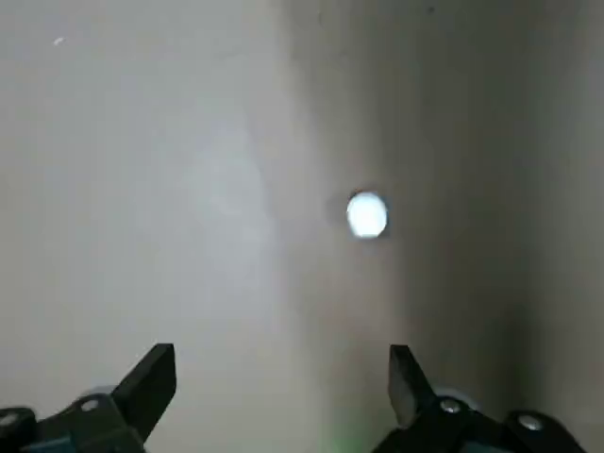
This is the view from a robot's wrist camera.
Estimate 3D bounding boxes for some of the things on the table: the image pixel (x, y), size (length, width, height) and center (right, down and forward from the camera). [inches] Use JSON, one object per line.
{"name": "white ball", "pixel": [367, 217], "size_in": [1.7, 1.5, 0.8], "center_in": [2.6, -0.5, 15.1]}

